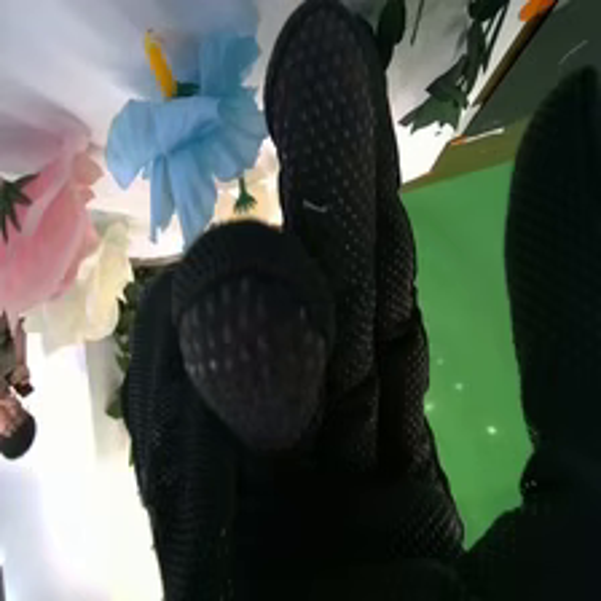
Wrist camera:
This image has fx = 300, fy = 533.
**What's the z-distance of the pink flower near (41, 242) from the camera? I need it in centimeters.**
around 9.8 centimeters

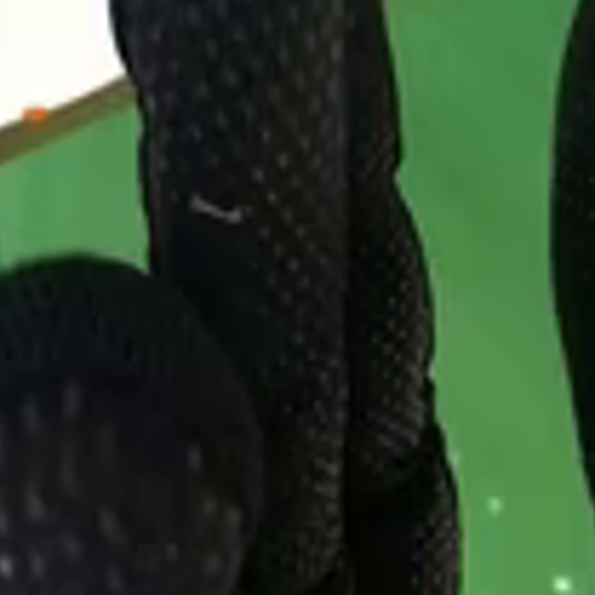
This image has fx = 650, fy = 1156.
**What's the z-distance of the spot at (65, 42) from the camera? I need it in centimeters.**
around 24.5 centimeters

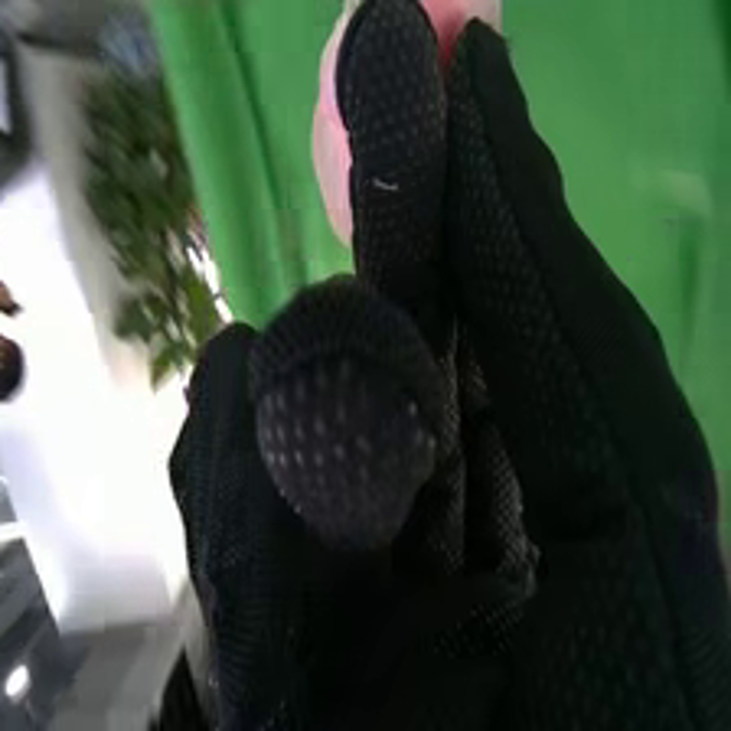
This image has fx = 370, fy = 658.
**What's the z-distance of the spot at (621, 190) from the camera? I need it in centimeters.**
around 111.7 centimeters

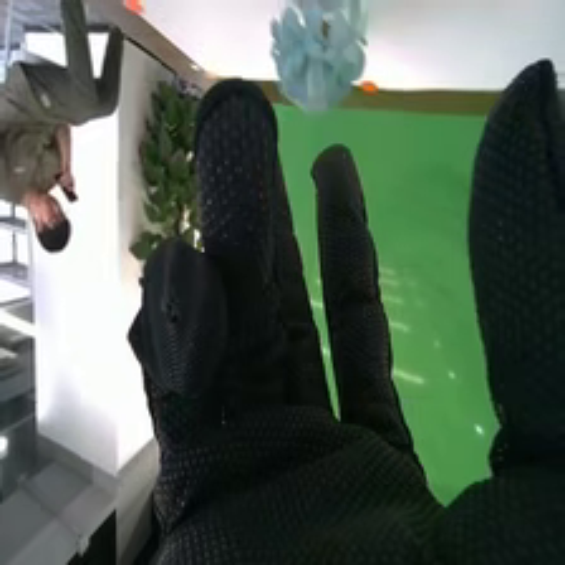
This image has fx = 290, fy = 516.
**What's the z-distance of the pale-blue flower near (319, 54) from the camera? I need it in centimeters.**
around 12.3 centimeters

